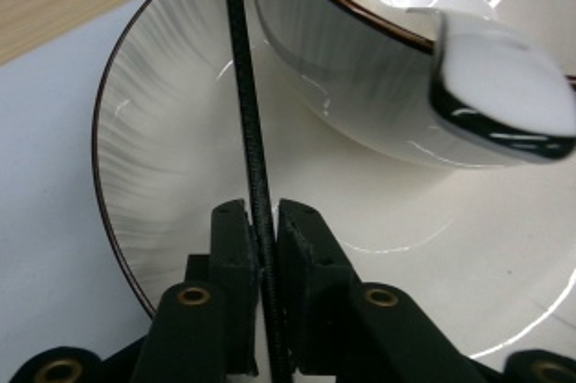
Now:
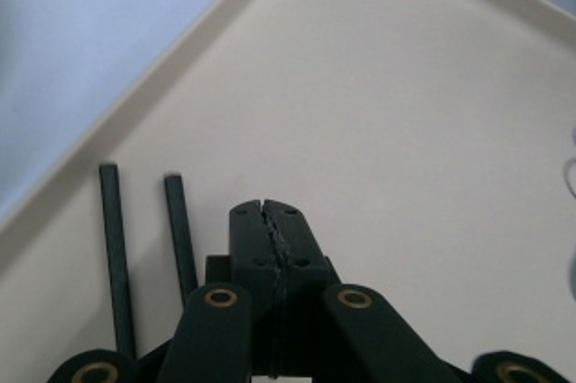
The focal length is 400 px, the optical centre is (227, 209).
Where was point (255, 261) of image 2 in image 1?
on the gripper
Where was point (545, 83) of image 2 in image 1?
out of view
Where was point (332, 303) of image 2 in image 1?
on the gripper
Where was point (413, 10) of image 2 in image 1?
out of view
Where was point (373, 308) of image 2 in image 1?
on the gripper
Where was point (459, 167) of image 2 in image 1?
out of view
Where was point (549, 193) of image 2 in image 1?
out of view
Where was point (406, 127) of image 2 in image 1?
out of view
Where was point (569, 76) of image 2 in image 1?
out of view
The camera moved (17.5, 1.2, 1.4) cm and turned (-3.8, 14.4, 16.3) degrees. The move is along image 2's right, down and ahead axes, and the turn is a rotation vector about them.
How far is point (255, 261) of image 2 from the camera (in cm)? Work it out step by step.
In image 1: it moves with the camera, so can't triangulate
Depth: about 7.9 cm
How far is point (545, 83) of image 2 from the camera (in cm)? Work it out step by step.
In image 1: out of view, so can't triangulate
Depth: about 18.7 cm
